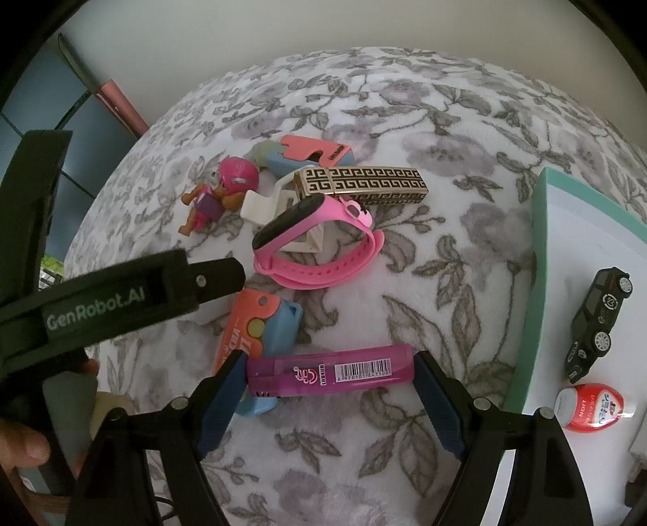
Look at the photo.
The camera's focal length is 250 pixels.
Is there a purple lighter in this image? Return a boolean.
True
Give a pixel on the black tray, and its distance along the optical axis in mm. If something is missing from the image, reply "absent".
absent
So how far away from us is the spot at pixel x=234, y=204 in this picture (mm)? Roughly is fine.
~184 millimeters
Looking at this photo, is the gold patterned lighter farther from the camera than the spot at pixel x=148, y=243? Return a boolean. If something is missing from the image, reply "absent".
False
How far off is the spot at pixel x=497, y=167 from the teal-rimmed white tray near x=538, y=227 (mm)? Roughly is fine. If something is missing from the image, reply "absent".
~67 millimeters
